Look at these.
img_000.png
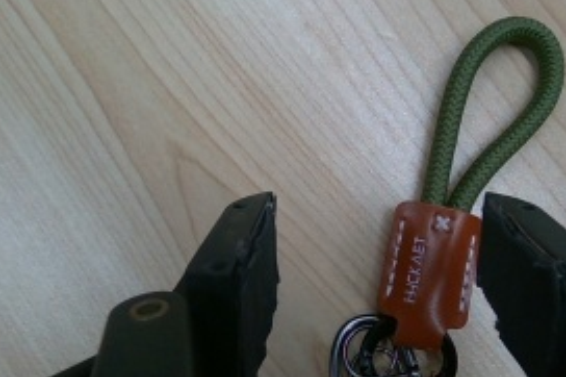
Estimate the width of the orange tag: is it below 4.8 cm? Yes
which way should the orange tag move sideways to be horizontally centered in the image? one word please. Left
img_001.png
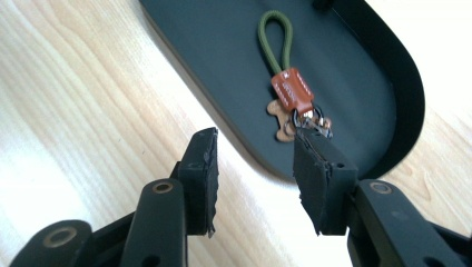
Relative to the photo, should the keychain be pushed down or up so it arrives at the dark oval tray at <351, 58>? Up
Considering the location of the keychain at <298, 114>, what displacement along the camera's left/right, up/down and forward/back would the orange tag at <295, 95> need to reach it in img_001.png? Right: 0.3 cm; down: 1.6 cm; forward: 0.1 cm
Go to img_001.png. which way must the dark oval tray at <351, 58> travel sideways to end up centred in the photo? Left
